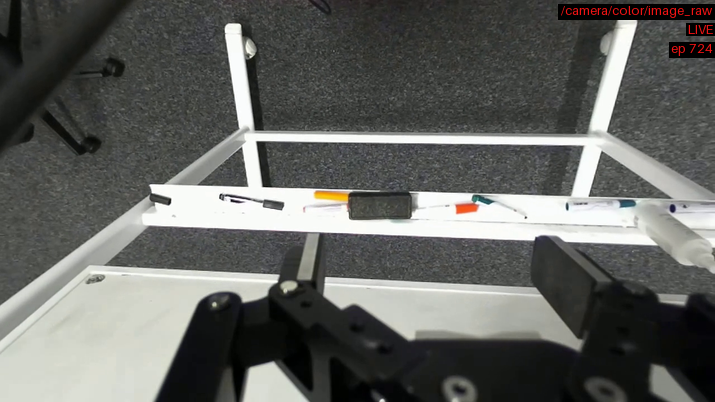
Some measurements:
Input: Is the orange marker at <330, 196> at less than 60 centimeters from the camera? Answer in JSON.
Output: {"estimate": false}
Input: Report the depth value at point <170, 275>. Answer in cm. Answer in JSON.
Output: {"estimate_cm": 64.0}
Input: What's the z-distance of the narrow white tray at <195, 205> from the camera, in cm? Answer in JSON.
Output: {"estimate_cm": 83.3}
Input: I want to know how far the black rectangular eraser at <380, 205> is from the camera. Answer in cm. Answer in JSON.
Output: {"estimate_cm": 76.6}
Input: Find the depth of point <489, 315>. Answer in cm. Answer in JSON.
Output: {"estimate_cm": 54.4}
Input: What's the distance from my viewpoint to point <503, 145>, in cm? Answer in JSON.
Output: {"estimate_cm": 150.1}
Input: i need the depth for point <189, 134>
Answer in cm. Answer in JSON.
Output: {"estimate_cm": 161.1}
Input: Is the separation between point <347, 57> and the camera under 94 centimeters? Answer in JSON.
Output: {"estimate": false}
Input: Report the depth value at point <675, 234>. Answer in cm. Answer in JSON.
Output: {"estimate_cm": 64.8}
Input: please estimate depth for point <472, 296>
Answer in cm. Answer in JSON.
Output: {"estimate_cm": 58.2}
